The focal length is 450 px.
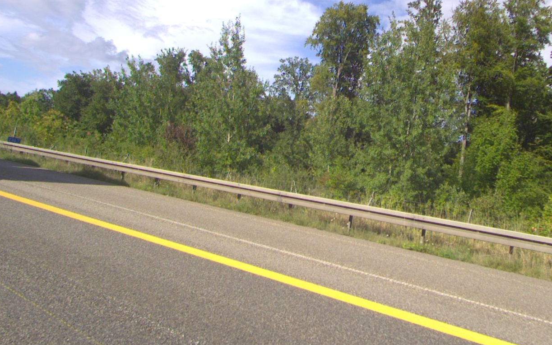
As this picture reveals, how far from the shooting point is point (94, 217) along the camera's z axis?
355 inches

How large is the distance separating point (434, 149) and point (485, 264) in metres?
14.8

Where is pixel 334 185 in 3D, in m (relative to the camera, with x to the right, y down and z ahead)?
(2.95, 0.61, 22.01)

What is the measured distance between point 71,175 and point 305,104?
168 feet

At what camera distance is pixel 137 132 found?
36659 mm

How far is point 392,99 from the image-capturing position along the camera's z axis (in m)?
21.2

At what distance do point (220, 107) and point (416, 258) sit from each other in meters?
21.4

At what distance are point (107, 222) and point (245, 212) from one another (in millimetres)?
4785

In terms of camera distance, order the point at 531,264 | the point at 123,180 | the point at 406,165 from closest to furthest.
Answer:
the point at 531,264 < the point at 123,180 < the point at 406,165

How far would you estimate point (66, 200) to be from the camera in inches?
429

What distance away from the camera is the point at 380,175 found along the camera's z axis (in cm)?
2231

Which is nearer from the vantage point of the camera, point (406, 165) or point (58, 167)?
point (58, 167)

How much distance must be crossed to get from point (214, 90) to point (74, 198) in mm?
21987

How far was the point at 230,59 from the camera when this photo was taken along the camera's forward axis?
102ft

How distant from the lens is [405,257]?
27.8ft

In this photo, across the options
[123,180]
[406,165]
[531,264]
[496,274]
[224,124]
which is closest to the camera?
[496,274]

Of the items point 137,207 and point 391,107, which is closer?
point 137,207

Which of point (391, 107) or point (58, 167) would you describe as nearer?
point (58, 167)

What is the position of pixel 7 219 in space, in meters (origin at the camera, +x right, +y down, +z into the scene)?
(-4.37, 0.74, 7.94)

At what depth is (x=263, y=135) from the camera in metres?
30.4

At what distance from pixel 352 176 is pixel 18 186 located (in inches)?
686

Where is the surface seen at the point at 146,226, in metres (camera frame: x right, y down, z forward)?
(-2.39, 0.97, 8.70)

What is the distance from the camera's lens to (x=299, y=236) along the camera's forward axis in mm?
9524
